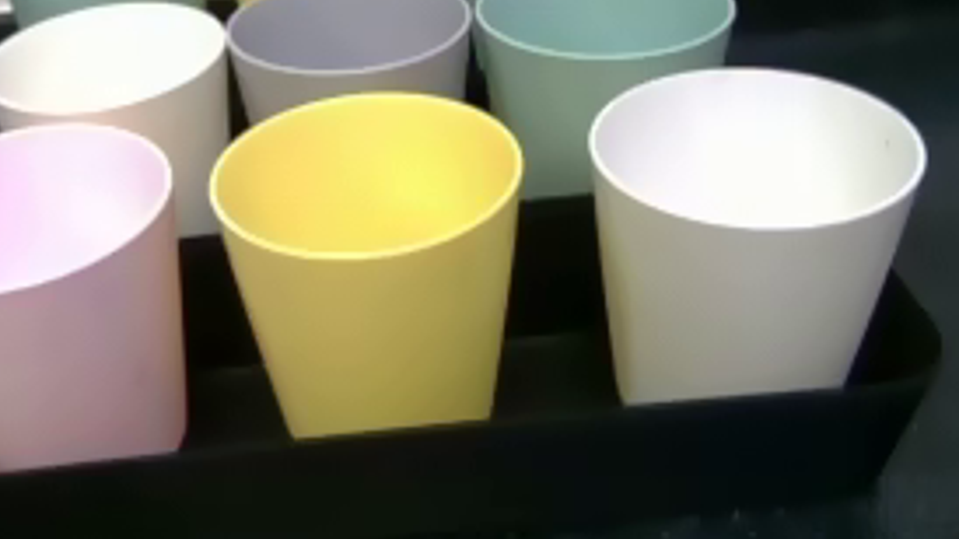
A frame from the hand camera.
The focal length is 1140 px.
Operator: Would a person carrying the yellow cup at pixel (358, 187) over to the white cup at pixel (757, 162) have to move it toward the right or the left side of the photo?
Options: left | right
Robot: right
Operator: With the yellow cup at pixel (358, 187) as the fixed target, is the green cup at pixel (600, 22) moved down or up in the image?
Options: down | up
Robot: down
Operator: Please state whether the yellow cup at pixel (358, 187) is down or up from the black tray at pixel (579, 460) in the image frame.
Options: up | down
Robot: up
Operator: The black tray at pixel (579, 460) is fixed in place; which horizontal direction should the white cup at pixel (757, 162) be shifted to reach it?
Options: right | left
Robot: left
Operator: Is the white cup at pixel (757, 162) too wide relative to a 10cm gripper opening?
Options: Yes | No
Robot: No
Operator: Is the yellow cup at pixel (358, 187) wider than 3cm across?
Options: No | Yes
Robot: Yes
Operator: The yellow cup at pixel (358, 187) doesn't move. Which way, right or left, does the green cup at pixel (600, 22) need to travel in the image to reach it?
Options: left | right
Robot: left
